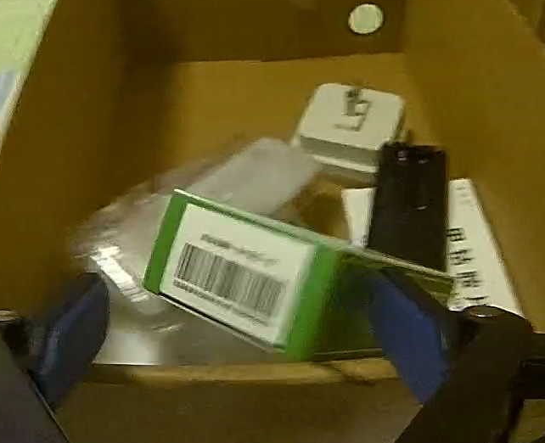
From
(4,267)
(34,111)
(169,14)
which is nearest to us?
(4,267)

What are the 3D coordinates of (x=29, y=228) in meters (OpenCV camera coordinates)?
(-0.087, 0.004, 0.217)

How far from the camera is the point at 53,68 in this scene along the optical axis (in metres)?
0.267

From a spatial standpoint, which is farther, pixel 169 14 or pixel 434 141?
pixel 169 14

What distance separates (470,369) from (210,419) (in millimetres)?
85

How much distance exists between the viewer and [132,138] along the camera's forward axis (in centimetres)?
39.4

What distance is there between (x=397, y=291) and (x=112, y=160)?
28.4 centimetres

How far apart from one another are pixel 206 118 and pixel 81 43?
0.114 m

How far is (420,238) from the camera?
296mm

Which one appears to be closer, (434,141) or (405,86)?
(434,141)

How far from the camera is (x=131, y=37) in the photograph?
43.7cm

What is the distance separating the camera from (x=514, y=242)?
11.15 inches

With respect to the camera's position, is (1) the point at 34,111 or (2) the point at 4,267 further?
(1) the point at 34,111

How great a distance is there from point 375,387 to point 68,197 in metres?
0.182

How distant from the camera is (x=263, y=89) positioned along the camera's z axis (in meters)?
0.434

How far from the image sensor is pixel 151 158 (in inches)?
15.10

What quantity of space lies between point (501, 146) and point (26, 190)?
21.2 cm

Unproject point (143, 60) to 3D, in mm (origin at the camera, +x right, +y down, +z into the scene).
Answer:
(-95, -117, 450)

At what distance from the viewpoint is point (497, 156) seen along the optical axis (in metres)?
0.296

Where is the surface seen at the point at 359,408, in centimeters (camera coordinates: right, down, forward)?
(2.2, 4.8, 15.5)

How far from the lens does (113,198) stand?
14.08 inches

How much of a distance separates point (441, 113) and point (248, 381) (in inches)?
10.66

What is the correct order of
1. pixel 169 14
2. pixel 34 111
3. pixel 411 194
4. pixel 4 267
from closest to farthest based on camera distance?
pixel 4 267 < pixel 34 111 < pixel 411 194 < pixel 169 14
